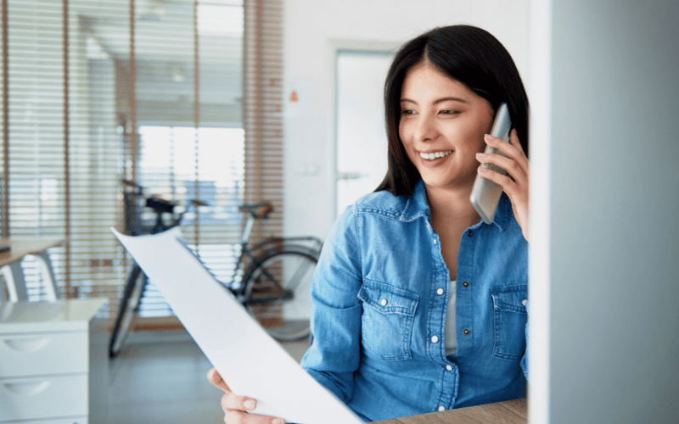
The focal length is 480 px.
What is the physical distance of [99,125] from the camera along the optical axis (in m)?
3.70

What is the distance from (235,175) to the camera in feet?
12.7

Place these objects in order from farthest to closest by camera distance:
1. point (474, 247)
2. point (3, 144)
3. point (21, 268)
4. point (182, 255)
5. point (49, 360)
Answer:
point (3, 144) > point (21, 268) > point (49, 360) > point (474, 247) > point (182, 255)

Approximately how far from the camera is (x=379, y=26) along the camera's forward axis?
400cm

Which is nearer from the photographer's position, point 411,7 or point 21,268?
point 21,268

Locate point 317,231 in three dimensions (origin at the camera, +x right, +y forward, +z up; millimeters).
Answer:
(-178, 3979, -157)

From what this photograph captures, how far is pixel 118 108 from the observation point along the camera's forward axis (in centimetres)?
371

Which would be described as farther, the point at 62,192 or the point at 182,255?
the point at 62,192

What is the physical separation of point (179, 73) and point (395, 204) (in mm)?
3279

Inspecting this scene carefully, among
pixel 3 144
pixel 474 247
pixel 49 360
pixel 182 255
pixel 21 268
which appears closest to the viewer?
pixel 182 255

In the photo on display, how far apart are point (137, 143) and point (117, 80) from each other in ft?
1.64

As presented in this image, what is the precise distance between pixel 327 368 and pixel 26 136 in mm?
3700

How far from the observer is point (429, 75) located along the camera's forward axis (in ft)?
3.09

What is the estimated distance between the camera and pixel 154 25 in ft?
12.1

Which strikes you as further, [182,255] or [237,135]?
[237,135]

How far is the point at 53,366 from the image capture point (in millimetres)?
1646

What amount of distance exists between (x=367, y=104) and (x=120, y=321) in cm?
255

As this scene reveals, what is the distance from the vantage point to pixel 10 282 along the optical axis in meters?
2.46

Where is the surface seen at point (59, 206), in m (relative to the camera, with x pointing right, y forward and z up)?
(-2.11, 3.65, 0.04)

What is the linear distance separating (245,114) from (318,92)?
0.61 m

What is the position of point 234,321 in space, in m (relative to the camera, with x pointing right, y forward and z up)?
(-0.09, 0.43, -0.10)

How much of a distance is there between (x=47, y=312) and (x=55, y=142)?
92.0 inches

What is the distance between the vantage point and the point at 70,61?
366 cm
